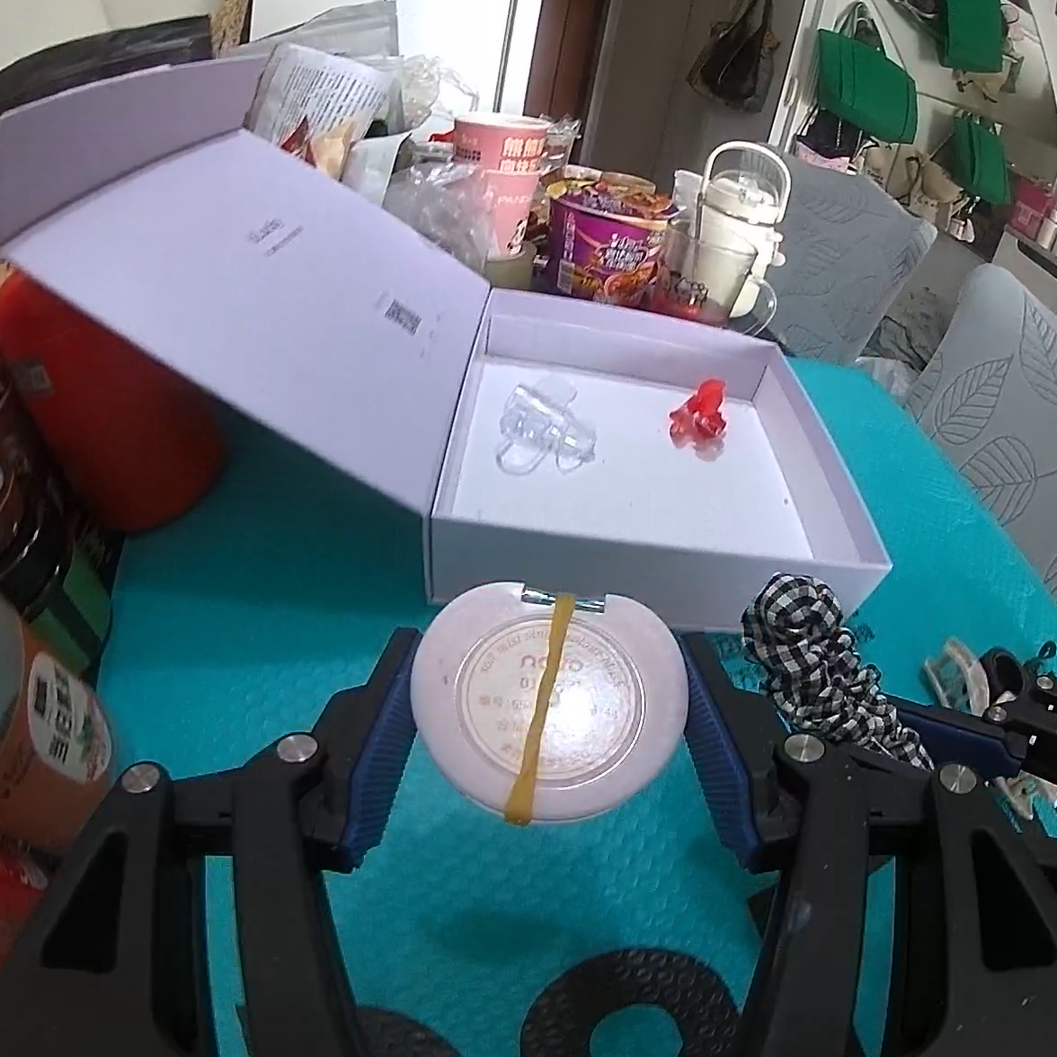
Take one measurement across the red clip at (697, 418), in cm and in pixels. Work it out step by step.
Actual size ≈ 3.9 cm
Endpoints: (697, 389), (698, 444)
Size in pixels = sqrt((698 - 697)^2 + (444 - 389)^2) = 55 px
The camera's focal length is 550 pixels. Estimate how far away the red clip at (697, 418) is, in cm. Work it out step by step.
Distance from the camera = focal length * actual size / size in pixels = 550 * 3.9 / 55 = 39.0 cm
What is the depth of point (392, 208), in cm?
35.3
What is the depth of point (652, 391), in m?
0.41
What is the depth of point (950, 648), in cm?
23.6
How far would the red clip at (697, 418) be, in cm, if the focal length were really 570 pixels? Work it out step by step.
Distance from the camera = focal length * actual size / size in pixels = 570 * 3.9 / 55 = 40.4 cm
